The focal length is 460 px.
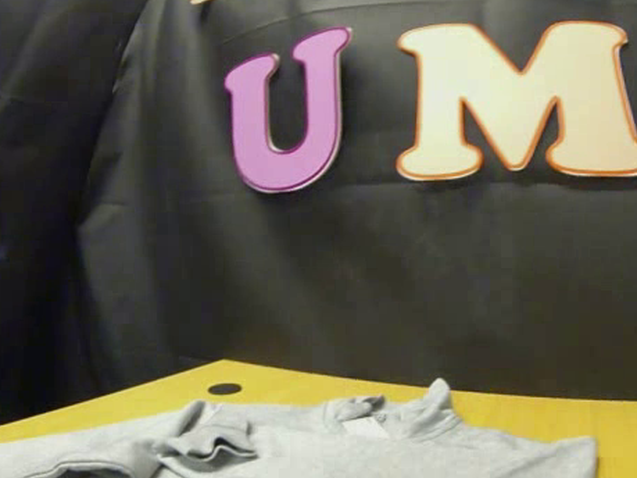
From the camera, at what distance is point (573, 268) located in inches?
20.47

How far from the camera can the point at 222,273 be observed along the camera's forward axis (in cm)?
83.7

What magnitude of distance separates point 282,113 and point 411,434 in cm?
61.5

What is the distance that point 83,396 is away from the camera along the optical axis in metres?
0.941

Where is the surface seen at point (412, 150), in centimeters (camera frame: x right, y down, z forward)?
(13.6, -15.3, 64.8)

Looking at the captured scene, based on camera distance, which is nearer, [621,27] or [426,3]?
[621,27]

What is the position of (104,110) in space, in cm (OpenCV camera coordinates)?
(-55.3, -37.7, 98.4)

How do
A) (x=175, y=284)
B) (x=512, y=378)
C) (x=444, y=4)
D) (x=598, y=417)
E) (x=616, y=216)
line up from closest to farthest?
(x=598, y=417) < (x=616, y=216) < (x=512, y=378) < (x=444, y=4) < (x=175, y=284)

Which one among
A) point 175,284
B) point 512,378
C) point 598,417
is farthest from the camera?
point 175,284

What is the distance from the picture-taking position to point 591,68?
0.517 meters

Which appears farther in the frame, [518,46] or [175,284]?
[175,284]

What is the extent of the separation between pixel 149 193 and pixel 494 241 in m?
0.717

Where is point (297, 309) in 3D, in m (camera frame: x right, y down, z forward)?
(-0.037, 0.133, 0.749)

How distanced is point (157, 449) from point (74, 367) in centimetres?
73.0

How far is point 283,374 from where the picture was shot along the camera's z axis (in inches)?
28.94

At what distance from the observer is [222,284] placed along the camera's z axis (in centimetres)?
83.9

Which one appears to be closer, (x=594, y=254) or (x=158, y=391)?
(x=594, y=254)

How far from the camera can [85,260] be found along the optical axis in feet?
3.228

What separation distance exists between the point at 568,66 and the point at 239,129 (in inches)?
22.60

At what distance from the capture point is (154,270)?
93.6 cm

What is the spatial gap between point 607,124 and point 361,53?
41.8cm

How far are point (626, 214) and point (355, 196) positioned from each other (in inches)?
15.82

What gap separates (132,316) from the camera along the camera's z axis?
93.9 cm
